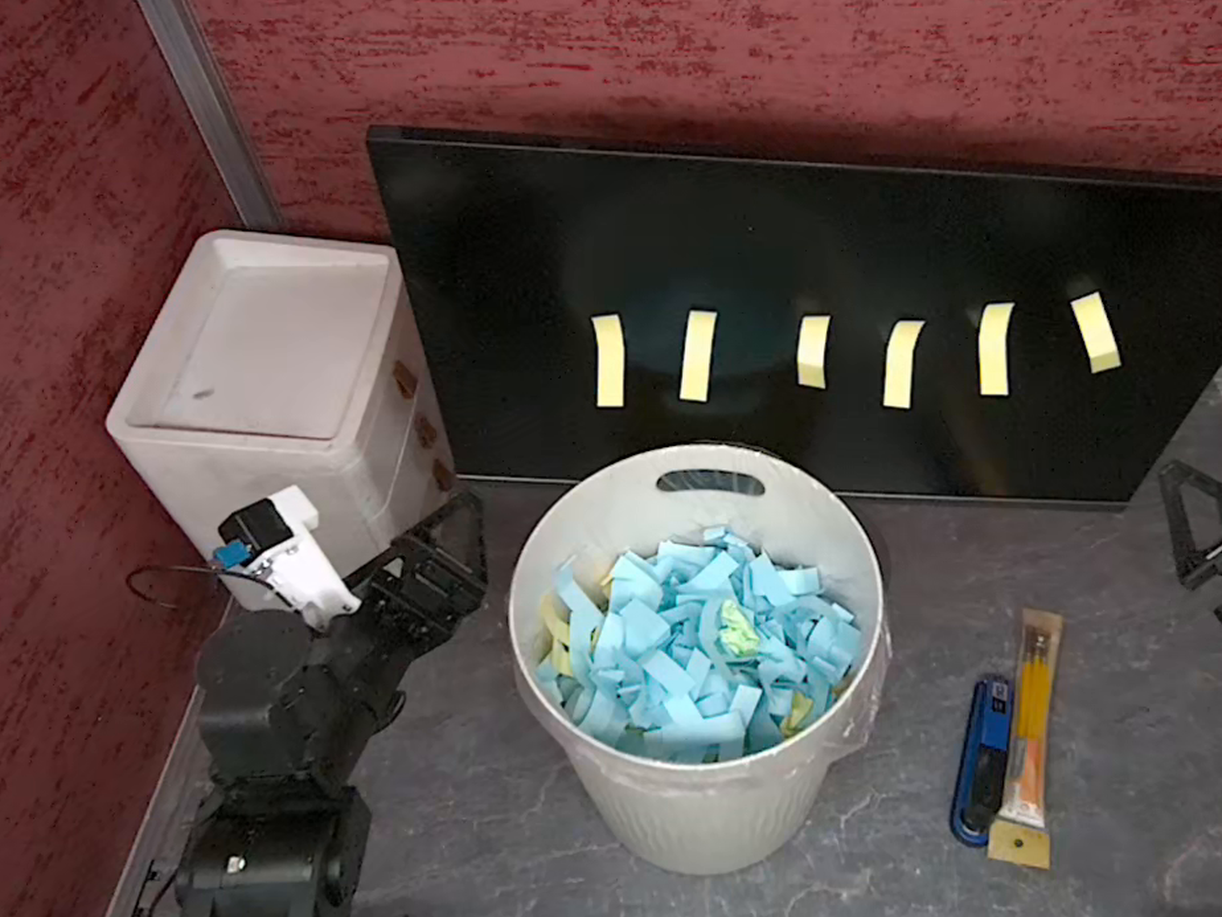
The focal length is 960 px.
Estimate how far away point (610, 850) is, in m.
0.85
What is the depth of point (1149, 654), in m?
0.97
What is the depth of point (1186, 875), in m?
0.84
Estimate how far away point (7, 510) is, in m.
0.73
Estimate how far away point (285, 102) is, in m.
1.00
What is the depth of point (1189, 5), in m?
0.92
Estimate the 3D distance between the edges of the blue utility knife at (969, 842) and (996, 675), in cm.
15.0
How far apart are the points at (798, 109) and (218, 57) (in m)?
0.59
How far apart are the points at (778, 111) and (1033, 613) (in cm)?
58.5
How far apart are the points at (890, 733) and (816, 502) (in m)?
0.30
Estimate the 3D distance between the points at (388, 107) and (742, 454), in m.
0.58
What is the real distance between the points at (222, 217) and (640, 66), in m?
0.49
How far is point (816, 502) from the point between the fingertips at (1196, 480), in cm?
26.7
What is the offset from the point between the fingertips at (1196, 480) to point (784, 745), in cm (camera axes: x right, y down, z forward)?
-27.3, 16.5, -3.1
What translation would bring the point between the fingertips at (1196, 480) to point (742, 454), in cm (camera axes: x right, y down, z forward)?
-29.9, -1.6, 12.0
